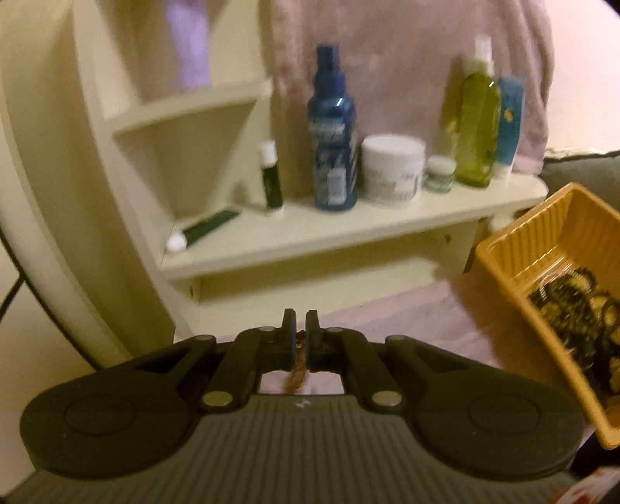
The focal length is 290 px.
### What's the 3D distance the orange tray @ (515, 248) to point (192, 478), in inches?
14.1

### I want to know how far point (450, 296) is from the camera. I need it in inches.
11.4

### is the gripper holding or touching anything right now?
it doesn't clearly seem to be holding anything, though there's a small reddish-brown thing right behind its fingertips.

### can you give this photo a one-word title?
toiletries

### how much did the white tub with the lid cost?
can't tell from the photo

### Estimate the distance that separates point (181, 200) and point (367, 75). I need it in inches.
8.9

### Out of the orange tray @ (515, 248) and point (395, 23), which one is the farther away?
orange tray @ (515, 248)

